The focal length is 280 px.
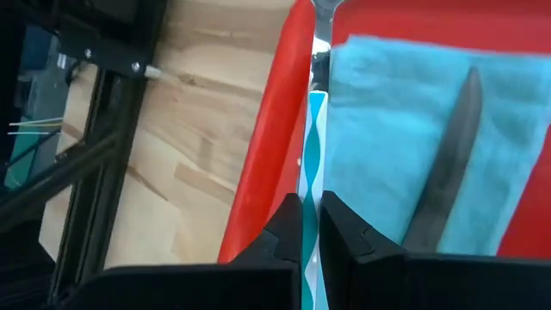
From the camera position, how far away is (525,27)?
0.15 meters

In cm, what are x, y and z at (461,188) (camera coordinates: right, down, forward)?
(9.8, 1.8, 15.0)

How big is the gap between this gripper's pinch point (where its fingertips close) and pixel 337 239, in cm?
3.9

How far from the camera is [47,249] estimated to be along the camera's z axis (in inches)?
16.29

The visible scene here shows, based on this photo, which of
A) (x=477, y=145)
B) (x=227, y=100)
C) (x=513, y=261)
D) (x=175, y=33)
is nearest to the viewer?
(x=513, y=261)

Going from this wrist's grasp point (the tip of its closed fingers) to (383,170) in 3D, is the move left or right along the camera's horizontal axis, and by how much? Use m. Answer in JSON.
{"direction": "right", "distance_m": 0.052}

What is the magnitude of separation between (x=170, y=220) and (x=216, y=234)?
0.211ft

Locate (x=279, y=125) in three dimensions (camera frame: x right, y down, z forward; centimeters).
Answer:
(-0.1, -2.2, 20.4)

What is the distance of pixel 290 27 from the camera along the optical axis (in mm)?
193

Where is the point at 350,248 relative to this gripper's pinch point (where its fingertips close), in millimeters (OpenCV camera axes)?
(5, 3, -46)

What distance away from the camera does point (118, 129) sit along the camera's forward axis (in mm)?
307

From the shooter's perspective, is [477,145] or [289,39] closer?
[477,145]

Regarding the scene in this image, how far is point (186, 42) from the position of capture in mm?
283

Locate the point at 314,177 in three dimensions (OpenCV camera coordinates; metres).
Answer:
(0.012, 0.008, 0.098)

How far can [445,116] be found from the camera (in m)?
0.15

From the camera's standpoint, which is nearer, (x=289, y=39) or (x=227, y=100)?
(x=289, y=39)

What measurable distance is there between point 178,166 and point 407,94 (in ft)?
0.71

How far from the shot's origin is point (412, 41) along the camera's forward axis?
0.563 feet

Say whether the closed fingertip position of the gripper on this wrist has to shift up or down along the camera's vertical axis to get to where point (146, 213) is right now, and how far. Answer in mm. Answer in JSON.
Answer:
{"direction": "down", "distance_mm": 45}

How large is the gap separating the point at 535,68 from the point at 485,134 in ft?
0.12

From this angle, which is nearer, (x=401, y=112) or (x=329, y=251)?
(x=329, y=251)

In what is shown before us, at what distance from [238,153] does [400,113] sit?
13.4cm

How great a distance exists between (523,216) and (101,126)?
1.200ft

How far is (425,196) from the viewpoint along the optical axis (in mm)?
158

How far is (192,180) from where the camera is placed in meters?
0.27

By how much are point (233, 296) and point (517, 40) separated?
0.19m

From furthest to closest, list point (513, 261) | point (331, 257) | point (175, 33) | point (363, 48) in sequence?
point (175, 33) > point (363, 48) > point (331, 257) > point (513, 261)
